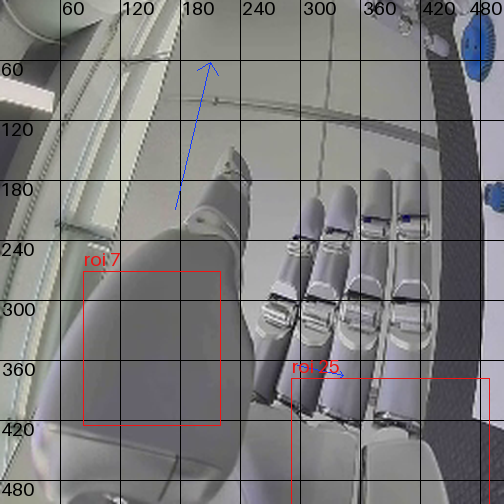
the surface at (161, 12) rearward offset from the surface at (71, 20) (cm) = 56
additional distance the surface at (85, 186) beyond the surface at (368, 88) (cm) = 63
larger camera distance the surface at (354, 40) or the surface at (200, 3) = surface at (200, 3)
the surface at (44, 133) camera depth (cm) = 154
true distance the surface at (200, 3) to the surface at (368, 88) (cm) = 113
